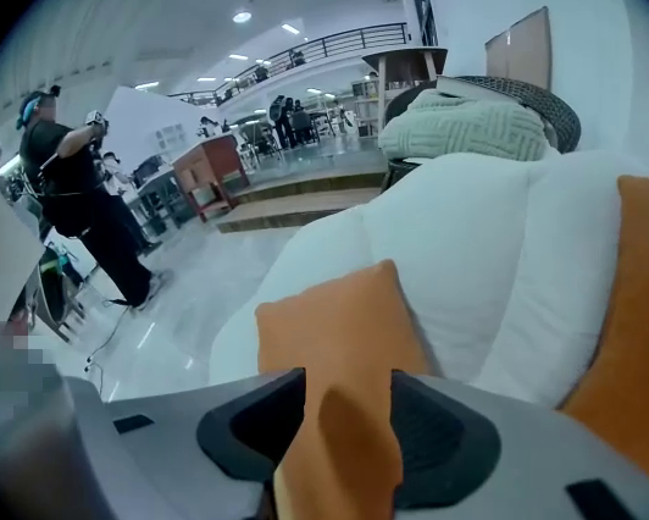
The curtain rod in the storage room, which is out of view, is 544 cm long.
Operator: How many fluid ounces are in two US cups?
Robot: There are 16 US fluid ounces in two US cups.
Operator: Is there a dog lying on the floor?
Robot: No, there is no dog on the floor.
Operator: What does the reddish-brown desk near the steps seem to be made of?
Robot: Wood
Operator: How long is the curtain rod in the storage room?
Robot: The curtain rod is 544 cm long.
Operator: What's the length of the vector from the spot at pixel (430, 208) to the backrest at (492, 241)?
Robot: ~9.3 cm.
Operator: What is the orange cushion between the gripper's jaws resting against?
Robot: The white sofa
